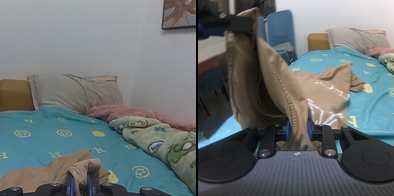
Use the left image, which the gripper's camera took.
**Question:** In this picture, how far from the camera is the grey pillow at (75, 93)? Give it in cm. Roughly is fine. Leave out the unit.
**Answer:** 123

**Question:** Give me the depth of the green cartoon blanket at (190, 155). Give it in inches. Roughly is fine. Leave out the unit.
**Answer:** 24

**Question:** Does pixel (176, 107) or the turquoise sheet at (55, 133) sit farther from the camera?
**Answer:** pixel (176, 107)

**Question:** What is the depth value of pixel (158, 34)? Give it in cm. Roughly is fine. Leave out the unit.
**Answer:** 139

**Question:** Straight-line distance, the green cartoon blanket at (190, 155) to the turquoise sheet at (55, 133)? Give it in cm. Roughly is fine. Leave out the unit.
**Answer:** 60

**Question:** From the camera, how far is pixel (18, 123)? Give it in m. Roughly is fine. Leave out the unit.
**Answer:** 0.87

